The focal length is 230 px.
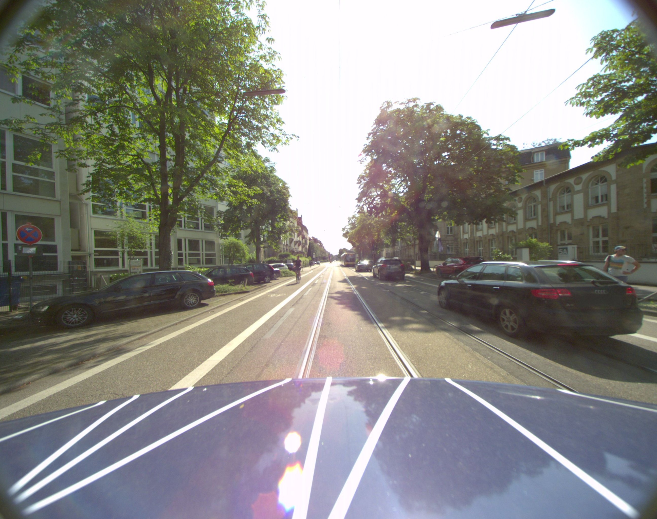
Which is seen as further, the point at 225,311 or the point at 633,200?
the point at 633,200

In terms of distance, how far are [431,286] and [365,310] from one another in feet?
25.1

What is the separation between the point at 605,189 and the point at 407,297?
1863 centimetres

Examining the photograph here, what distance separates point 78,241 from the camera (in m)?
15.6

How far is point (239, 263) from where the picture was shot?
28.6 metres

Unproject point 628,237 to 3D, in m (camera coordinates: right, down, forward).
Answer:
(19.18, -1.56, 14.79)

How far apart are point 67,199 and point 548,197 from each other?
34.0 m

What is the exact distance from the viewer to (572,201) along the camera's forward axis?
1834cm

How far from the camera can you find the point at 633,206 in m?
14.6

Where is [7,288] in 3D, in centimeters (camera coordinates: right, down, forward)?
(-1161, 95, 831)

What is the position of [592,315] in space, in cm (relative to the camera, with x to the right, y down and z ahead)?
(374, 75, 327)

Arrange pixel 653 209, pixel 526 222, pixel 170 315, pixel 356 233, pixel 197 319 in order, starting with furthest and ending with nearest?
pixel 356 233 → pixel 526 222 → pixel 653 209 → pixel 170 315 → pixel 197 319

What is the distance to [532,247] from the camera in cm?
1598

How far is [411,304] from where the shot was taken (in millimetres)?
8285

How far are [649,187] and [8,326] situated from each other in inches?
1377

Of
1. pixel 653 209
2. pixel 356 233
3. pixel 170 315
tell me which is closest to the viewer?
pixel 170 315

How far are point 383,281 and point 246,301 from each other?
31.5ft

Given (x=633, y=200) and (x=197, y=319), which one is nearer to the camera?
(x=197, y=319)

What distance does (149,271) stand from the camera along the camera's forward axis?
18522 millimetres

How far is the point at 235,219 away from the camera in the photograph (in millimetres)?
19488

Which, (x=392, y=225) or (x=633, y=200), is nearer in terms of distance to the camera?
(x=633, y=200)

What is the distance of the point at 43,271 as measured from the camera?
926 cm

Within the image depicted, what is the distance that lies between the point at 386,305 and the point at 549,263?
21.2 m
